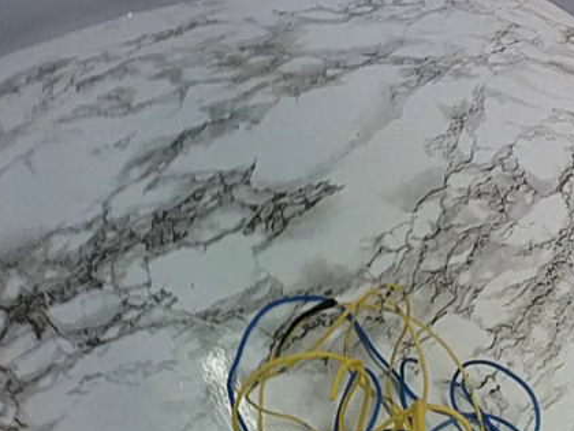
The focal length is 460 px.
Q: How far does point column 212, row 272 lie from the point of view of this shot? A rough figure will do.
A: From the viewpoint of this photo, point column 212, row 272 is 24 cm away.
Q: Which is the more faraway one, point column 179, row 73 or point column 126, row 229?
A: Between point column 126, row 229 and point column 179, row 73, the one that lies farther from the camera is point column 179, row 73.
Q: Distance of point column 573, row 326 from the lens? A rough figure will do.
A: The distance between the lens and point column 573, row 326 is 22 cm.
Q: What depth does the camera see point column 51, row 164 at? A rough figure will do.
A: From the lens, point column 51, row 164 is about 29 cm away.
